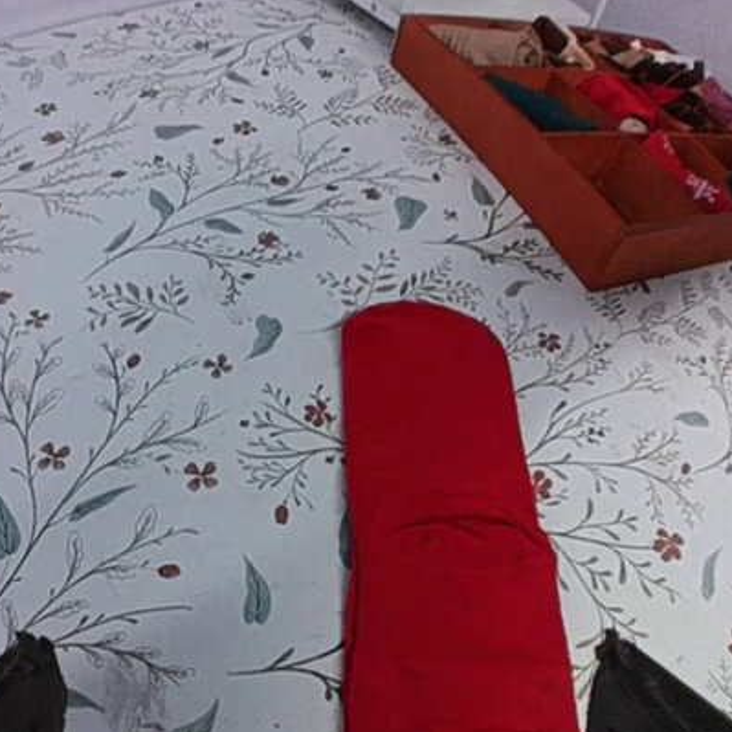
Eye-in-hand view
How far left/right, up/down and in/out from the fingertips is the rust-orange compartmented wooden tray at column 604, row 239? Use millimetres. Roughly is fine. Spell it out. One hundred sixty millimetres right; twelve millimetres up; two hundred sixty-four millimetres forward.
